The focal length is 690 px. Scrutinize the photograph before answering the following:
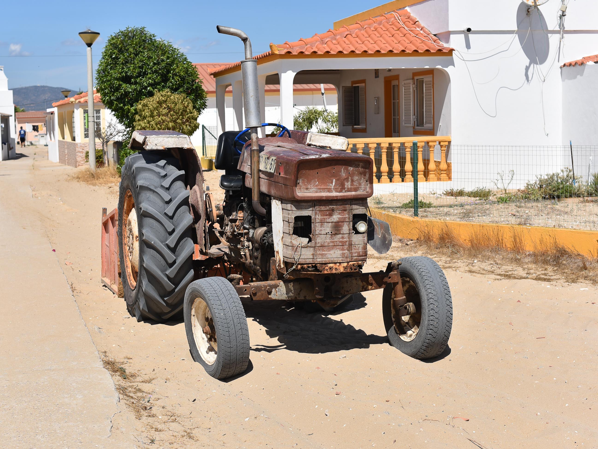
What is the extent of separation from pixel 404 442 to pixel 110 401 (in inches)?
62.7

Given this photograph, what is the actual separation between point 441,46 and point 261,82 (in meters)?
4.40

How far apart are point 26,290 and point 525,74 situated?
1196 cm

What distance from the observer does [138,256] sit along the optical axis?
6048 mm

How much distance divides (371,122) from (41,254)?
12.7 metres

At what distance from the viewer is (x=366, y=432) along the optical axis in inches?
149

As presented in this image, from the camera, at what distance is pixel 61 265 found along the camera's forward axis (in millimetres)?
8379

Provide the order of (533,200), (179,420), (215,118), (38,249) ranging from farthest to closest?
1. (215,118)
2. (533,200)
3. (38,249)
4. (179,420)

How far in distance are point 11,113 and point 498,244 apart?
1546 inches

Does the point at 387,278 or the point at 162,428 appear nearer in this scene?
the point at 162,428

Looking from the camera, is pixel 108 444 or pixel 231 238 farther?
pixel 231 238

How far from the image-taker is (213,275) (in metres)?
6.06

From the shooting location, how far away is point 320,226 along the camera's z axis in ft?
14.5

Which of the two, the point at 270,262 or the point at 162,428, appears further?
the point at 270,262

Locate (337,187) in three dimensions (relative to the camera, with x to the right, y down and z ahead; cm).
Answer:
(25, -24, 441)

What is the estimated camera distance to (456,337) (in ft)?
18.5

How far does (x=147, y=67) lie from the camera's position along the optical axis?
68.5 ft

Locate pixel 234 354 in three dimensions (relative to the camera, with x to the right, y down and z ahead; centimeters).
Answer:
(-42, 83, 440)

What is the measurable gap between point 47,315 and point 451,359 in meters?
3.16

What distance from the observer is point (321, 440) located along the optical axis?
3702 mm

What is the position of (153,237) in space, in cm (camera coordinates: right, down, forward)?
(-114, 11, 537)

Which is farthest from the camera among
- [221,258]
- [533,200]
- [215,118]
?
[215,118]

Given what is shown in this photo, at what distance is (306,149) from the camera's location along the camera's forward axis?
482cm
